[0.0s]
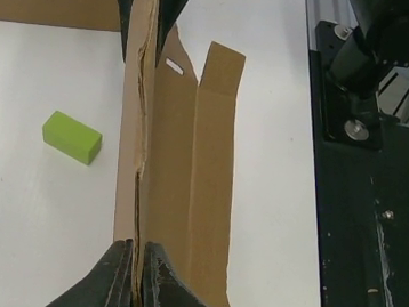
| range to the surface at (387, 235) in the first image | 466mm |
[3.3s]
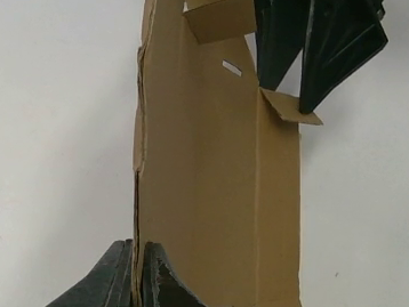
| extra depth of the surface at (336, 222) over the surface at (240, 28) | 139mm |
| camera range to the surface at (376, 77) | 517mm |
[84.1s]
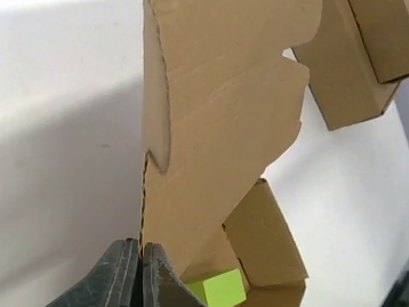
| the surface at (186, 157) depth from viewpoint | 182mm |
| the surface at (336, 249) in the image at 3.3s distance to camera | 399mm |
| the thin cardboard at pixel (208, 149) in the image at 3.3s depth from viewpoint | 301mm |
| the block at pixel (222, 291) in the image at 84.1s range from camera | 308mm |
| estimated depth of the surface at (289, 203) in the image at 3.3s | 390mm |
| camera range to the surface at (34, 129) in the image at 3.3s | 434mm |
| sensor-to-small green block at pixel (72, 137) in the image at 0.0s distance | 398mm |
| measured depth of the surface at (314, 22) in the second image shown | 340mm |
